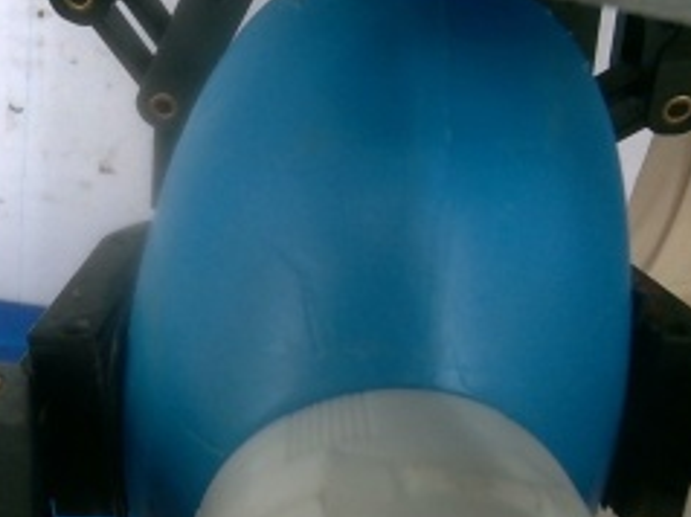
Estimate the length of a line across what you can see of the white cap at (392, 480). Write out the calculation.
True size ≈ 3.3 cm
Edges: (216, 480), (567, 480)
Size in pixels = 567 − 216 = 351 px
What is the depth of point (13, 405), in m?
0.067
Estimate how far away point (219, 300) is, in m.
0.069
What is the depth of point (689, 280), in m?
0.410
